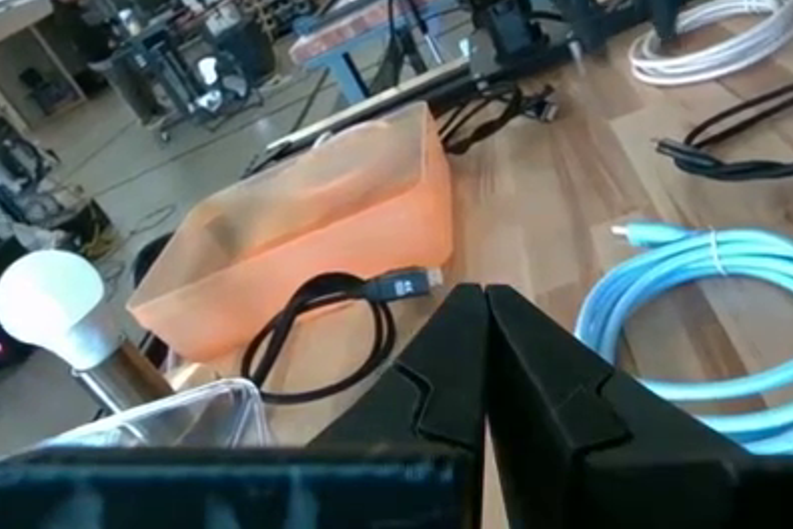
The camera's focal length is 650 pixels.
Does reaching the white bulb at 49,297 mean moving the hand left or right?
left
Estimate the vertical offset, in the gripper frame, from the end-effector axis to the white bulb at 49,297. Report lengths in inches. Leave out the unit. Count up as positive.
-4.9
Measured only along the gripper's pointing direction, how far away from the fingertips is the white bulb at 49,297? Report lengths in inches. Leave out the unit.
9.7
